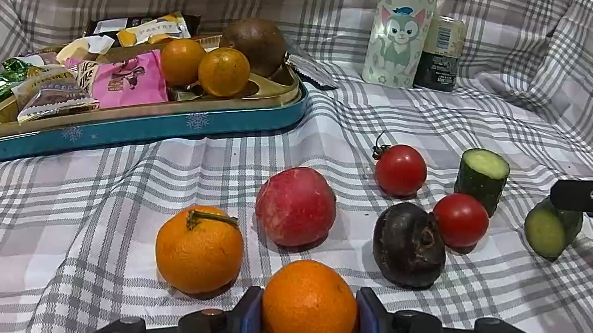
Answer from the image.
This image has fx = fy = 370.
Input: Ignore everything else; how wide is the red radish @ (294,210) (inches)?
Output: 1.6
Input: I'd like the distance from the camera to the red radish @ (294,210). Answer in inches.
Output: 7.4
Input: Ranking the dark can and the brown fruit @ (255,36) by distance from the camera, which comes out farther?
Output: dark can
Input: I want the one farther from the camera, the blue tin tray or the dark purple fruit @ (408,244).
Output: blue tin tray
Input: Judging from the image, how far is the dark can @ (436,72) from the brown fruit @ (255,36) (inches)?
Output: 9.2
